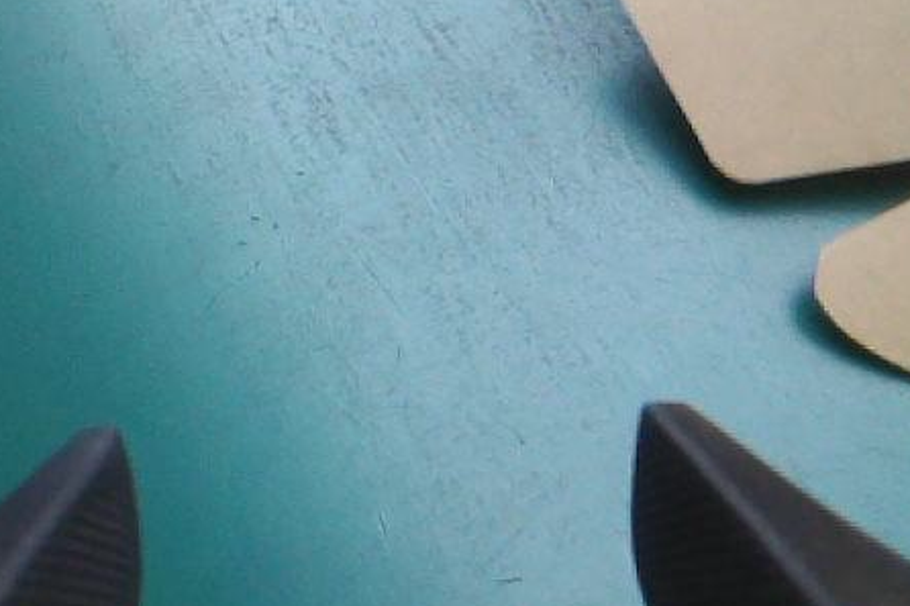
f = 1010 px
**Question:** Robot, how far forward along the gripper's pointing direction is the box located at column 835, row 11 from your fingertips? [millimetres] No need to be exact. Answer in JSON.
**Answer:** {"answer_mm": 267}

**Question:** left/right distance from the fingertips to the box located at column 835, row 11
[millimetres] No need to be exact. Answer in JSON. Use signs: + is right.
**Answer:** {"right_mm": 168}

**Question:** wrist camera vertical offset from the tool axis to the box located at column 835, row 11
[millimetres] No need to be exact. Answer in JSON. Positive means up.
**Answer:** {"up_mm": 14}

